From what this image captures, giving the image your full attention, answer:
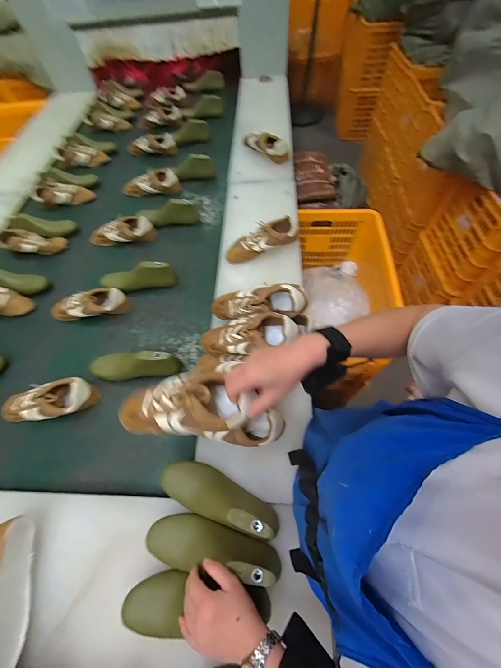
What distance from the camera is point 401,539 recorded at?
17.7cm

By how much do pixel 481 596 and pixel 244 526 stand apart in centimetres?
35.3

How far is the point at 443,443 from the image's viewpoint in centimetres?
17.9

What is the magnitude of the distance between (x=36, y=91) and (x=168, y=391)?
99.30 inches

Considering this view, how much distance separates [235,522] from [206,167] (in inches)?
45.64

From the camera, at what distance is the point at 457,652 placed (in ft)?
0.45

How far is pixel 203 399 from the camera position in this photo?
377 mm

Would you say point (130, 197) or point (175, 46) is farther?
point (175, 46)

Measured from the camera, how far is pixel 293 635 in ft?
1.13

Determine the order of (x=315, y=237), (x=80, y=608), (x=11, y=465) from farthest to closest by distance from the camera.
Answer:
(x=315, y=237)
(x=11, y=465)
(x=80, y=608)

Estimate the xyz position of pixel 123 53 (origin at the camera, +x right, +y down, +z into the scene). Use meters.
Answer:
(-0.696, -1.546, 1.447)

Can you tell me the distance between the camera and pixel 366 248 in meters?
1.18

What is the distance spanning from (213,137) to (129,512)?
1553mm

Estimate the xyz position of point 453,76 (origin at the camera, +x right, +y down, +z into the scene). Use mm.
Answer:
(983, -1245, 1274)

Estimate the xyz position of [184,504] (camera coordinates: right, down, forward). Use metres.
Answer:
(-0.119, 0.310, 0.478)

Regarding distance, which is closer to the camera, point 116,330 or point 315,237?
point 116,330

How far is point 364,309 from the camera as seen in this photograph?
102.6cm

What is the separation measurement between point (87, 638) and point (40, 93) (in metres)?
2.72

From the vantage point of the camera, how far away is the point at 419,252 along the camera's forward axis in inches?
55.77

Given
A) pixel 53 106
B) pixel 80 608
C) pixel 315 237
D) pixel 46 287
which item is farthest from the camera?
pixel 53 106

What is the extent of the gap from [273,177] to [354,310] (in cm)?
58.6

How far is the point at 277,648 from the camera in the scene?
1.047ft

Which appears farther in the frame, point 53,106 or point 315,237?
point 53,106
